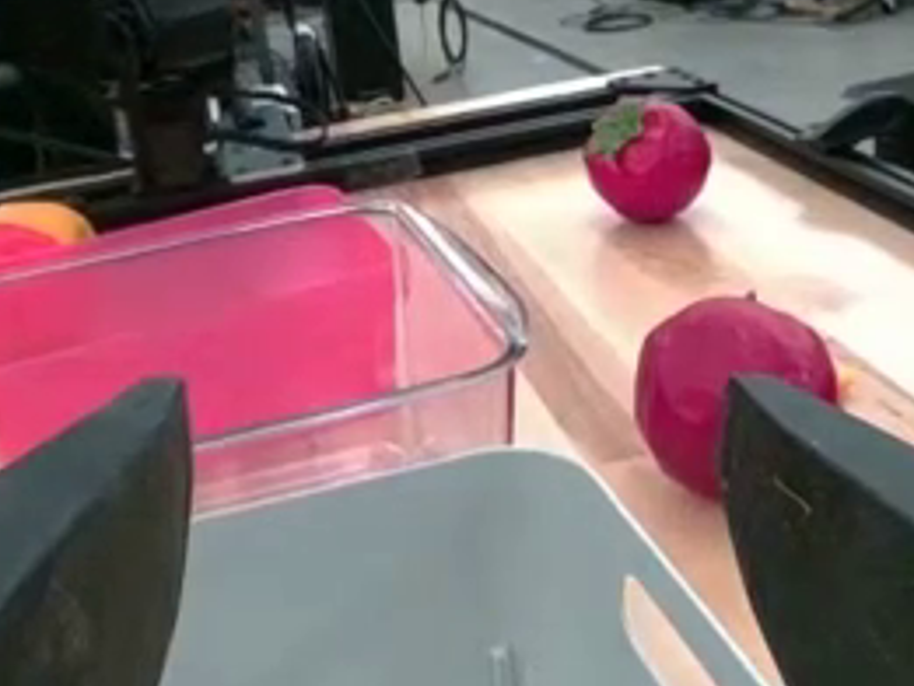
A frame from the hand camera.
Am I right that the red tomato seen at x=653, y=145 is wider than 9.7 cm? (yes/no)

no

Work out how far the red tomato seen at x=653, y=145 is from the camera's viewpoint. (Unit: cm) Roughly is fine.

61 cm

